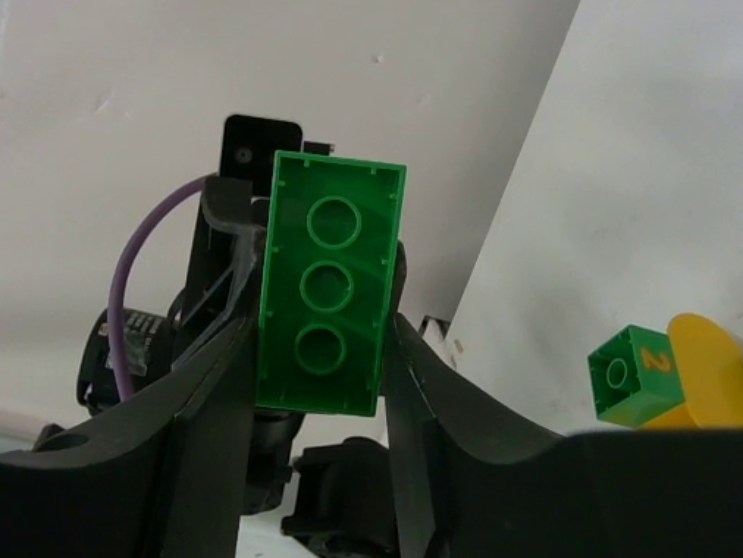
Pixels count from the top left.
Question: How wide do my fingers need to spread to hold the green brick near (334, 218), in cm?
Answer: 2.9

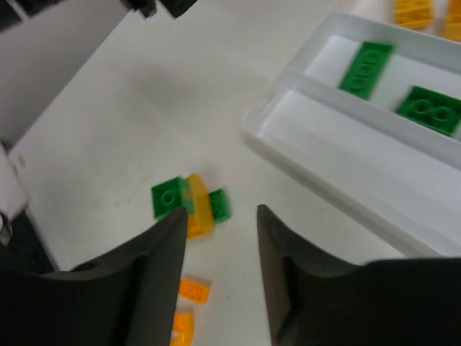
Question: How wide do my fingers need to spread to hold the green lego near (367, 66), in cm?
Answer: 3.1

